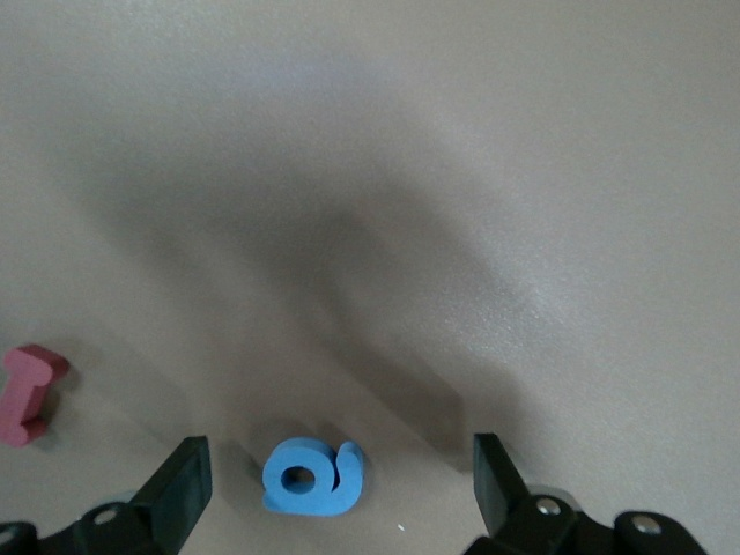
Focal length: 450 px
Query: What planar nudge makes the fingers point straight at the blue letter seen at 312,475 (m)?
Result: Left: 0.010m, then down: 0.006m.
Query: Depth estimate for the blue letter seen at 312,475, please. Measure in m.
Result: 0.151m.
